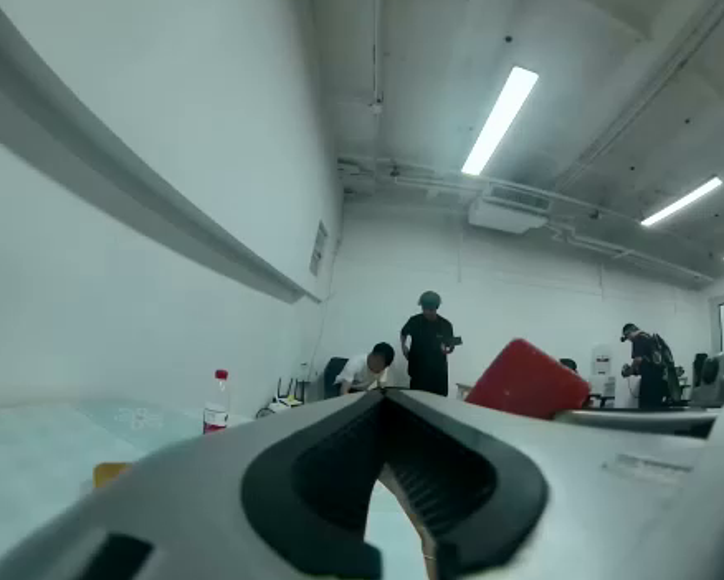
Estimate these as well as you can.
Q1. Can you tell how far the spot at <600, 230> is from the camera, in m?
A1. 2.96 m.

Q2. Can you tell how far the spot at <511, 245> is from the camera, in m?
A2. 3.39 m.

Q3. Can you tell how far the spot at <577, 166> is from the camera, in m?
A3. 2.10 m.

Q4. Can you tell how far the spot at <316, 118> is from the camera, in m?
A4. 1.89 m.

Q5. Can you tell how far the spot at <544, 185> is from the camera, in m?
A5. 2.63 m.

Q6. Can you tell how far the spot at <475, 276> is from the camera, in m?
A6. 3.30 m.

